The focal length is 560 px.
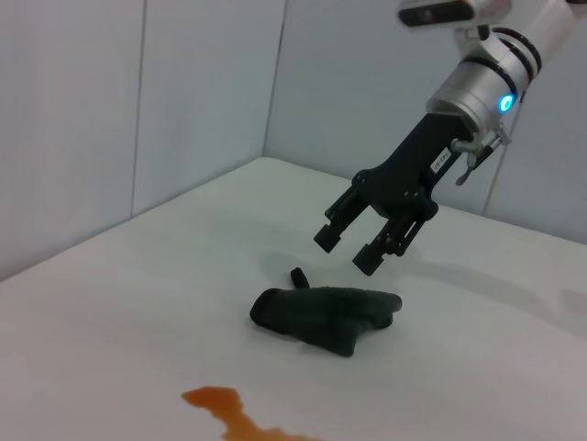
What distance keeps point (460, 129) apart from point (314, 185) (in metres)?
0.429

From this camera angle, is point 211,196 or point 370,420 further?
point 211,196

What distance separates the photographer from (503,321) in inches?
24.15

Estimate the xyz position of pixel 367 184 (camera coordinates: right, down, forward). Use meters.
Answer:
(0.071, -0.035, 0.501)

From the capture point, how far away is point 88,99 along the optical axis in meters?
0.553

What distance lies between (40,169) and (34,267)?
0.319ft

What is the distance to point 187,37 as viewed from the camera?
2.217 ft

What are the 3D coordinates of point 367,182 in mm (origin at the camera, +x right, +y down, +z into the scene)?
(71, -37, 501)

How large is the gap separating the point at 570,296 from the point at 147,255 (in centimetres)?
51.5

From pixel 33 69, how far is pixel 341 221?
0.988 feet

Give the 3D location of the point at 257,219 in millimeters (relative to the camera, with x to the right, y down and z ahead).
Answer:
(-41, -6, 750)

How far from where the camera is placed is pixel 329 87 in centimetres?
94.2

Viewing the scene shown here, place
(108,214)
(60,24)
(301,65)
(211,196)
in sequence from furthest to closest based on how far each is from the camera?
(301,65)
(211,196)
(108,214)
(60,24)

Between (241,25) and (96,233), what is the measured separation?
0.367 meters

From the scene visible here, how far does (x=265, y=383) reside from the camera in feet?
1.476

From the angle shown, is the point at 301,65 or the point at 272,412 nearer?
the point at 272,412

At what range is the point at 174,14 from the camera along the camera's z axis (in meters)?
0.638

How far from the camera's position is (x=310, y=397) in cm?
44.6

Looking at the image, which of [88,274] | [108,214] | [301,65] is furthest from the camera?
[301,65]

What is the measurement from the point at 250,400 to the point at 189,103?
16.85 inches

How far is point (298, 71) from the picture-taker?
0.951m

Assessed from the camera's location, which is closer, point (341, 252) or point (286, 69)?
point (341, 252)

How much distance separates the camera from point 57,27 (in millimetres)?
489
